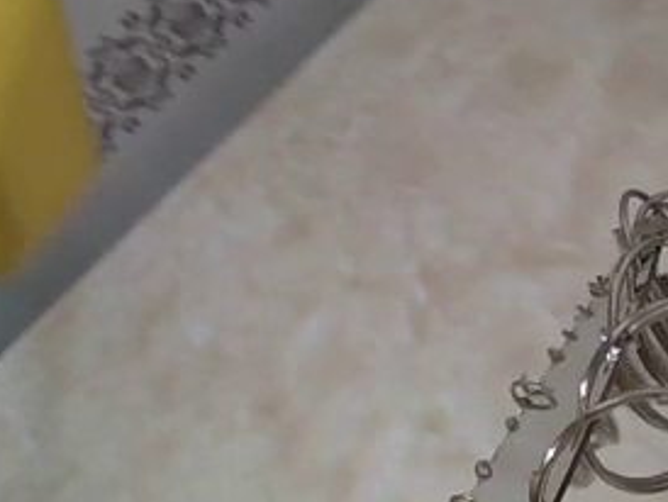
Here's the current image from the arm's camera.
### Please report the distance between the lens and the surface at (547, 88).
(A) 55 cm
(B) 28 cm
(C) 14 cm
A

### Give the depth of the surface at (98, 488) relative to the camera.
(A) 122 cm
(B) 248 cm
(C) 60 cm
C

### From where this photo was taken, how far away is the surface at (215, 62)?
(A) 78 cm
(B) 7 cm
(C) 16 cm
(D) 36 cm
A

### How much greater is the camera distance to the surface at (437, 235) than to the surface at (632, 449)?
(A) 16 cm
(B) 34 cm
A

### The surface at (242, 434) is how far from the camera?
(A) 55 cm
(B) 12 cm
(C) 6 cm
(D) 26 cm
A

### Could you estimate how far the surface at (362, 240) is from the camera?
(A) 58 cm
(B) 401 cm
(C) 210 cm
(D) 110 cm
A

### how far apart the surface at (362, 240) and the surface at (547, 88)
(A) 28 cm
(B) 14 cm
B

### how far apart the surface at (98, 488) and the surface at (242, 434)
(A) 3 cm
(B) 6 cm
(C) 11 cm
C

